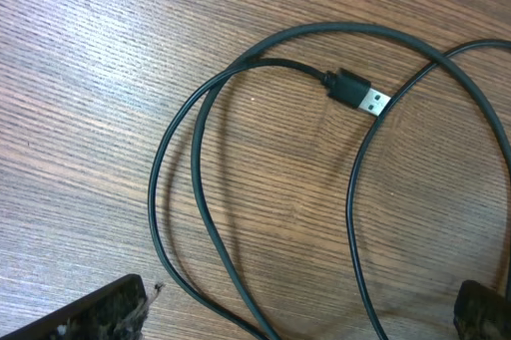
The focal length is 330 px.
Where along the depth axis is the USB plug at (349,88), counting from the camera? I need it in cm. 15.4 centimeters
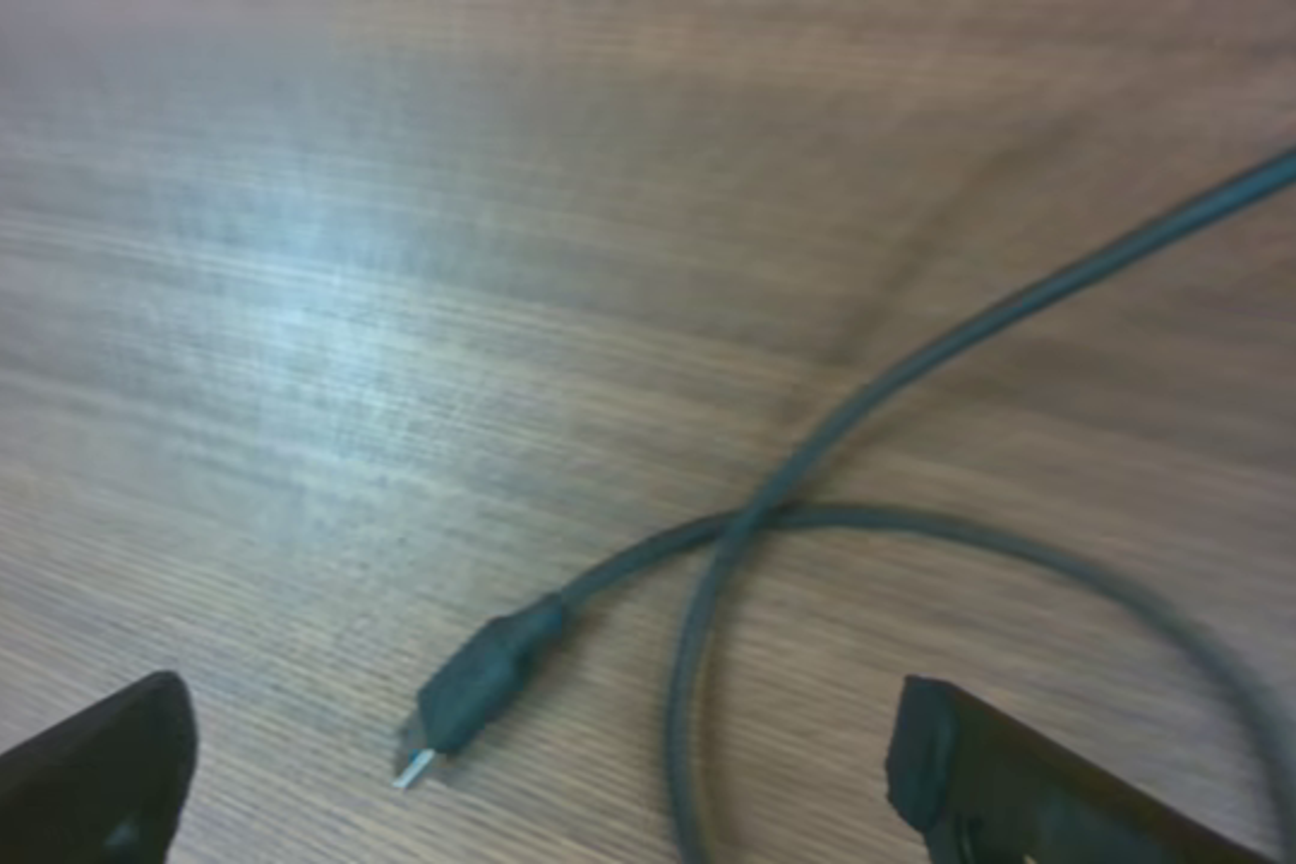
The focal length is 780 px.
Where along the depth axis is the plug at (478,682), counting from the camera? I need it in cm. 15.3 centimeters
